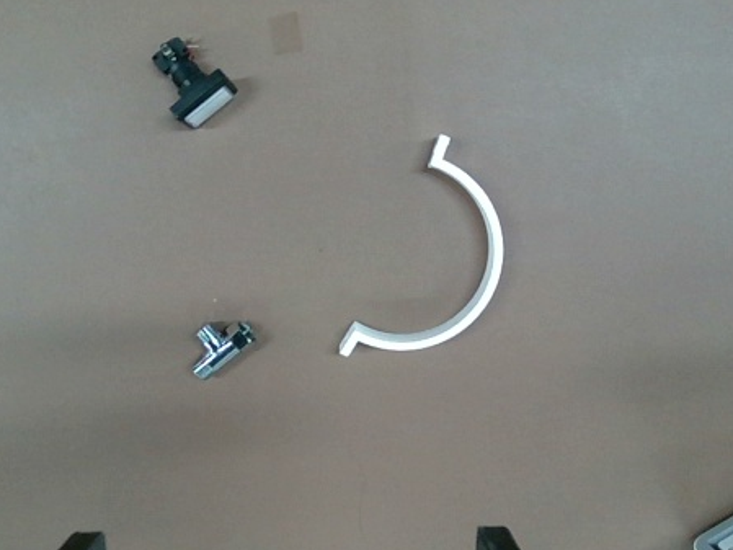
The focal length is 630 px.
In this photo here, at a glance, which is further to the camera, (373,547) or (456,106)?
(373,547)

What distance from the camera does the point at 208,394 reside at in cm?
54.4

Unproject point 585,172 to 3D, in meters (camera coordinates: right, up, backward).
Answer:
(0.176, 0.083, -0.525)

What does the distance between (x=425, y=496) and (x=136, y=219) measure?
13.75 inches

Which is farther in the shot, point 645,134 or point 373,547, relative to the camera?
point 373,547

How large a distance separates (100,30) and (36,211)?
0.157 m

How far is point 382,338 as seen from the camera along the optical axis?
1.738 ft

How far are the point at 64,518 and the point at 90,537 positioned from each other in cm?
50.2

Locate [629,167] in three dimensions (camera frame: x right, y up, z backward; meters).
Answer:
(0.212, 0.086, -0.524)

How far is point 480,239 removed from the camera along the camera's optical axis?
530 mm

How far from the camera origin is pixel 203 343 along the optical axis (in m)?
0.535

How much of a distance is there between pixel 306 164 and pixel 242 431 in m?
0.239

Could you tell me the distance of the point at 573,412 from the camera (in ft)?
1.811

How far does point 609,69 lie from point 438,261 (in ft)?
0.661

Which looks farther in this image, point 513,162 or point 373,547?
point 373,547

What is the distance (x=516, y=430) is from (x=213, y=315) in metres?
0.282

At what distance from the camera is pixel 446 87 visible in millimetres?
514

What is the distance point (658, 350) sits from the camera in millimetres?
545

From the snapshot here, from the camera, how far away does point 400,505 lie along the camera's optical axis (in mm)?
562

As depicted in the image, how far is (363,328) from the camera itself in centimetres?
53.2

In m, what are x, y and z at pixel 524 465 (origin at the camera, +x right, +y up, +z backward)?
(0.140, -0.169, -0.558)
